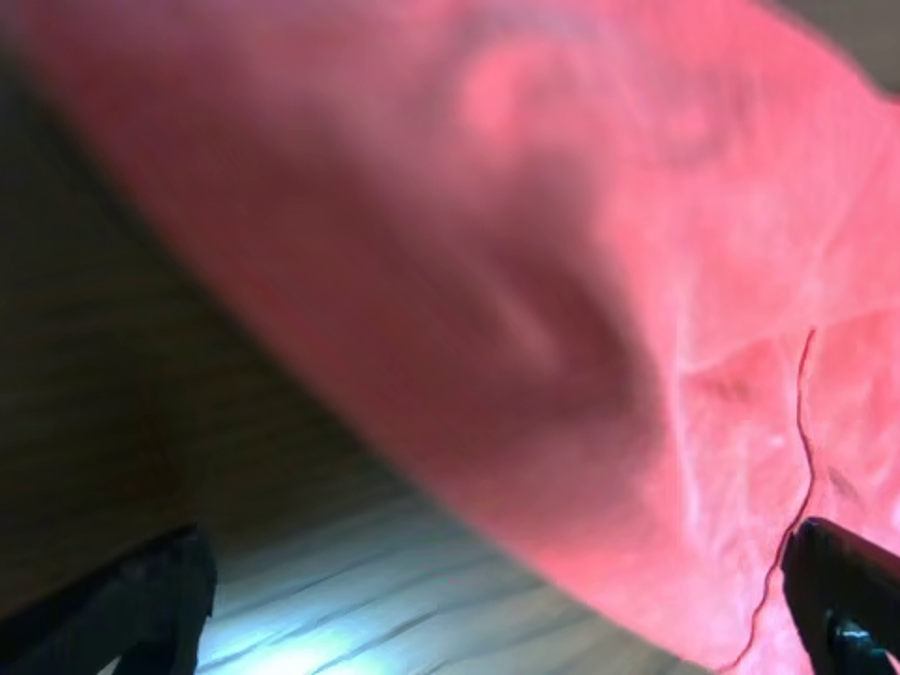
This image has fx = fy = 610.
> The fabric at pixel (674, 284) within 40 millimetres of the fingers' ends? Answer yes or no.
No
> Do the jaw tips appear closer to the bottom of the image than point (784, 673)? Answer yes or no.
No
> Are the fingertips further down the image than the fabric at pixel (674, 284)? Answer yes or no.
Yes
